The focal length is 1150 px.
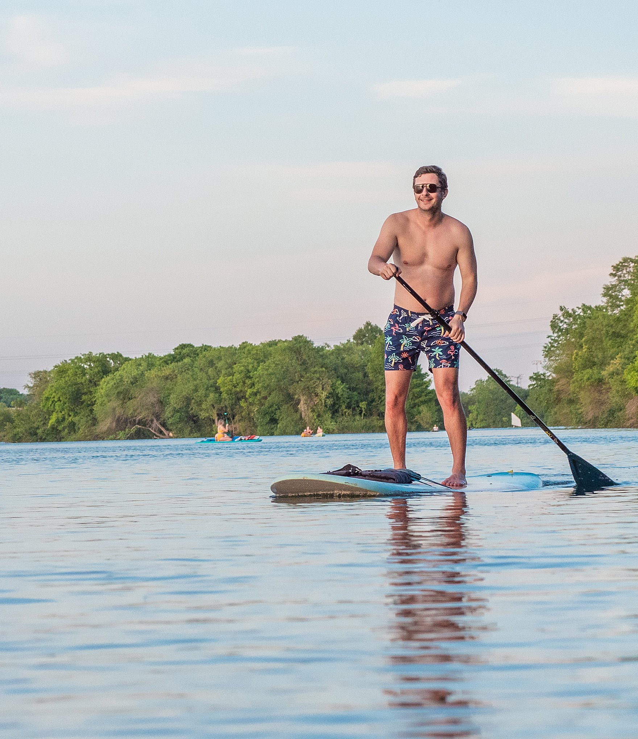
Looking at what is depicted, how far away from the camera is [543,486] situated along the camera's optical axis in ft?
32.0

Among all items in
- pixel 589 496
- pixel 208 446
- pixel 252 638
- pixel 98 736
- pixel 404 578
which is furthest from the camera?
pixel 208 446

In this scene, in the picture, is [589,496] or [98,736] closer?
[98,736]

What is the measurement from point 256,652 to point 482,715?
80 centimetres

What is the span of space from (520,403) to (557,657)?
22.1 feet

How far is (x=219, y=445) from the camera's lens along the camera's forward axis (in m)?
52.4

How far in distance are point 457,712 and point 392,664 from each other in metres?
0.43

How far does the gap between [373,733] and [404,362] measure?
6.71 meters

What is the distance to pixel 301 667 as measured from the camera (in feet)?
9.34

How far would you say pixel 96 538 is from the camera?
19.6 feet

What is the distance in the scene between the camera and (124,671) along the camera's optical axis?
2855mm

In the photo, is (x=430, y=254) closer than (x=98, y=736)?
No

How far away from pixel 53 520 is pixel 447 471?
6242 mm

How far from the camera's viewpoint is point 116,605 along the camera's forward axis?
12.4ft

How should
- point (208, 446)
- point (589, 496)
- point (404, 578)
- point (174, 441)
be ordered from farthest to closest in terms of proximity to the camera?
point (174, 441), point (208, 446), point (589, 496), point (404, 578)

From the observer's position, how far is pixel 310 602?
3.73m

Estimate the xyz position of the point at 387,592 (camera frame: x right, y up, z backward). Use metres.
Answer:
(0.23, -0.75, -3.87)

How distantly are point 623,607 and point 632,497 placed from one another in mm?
4562

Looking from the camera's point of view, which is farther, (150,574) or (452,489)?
(452,489)

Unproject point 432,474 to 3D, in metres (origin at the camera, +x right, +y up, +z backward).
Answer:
(1.17, -1.08, -11.76)

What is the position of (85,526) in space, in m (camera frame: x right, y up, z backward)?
(-1.37, -0.92, -6.70)

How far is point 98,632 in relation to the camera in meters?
3.35

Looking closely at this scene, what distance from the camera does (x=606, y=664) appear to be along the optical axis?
280cm
